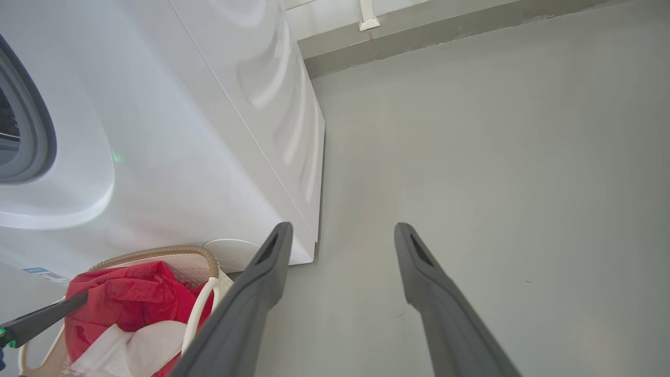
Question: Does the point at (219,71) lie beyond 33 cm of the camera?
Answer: no

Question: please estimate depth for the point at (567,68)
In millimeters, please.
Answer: 591 mm

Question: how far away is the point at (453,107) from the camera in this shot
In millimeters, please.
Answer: 624 mm

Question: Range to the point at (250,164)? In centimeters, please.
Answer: 27.7 cm

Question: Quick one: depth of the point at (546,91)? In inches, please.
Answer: 22.2 in

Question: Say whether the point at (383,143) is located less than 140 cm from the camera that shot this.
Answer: yes

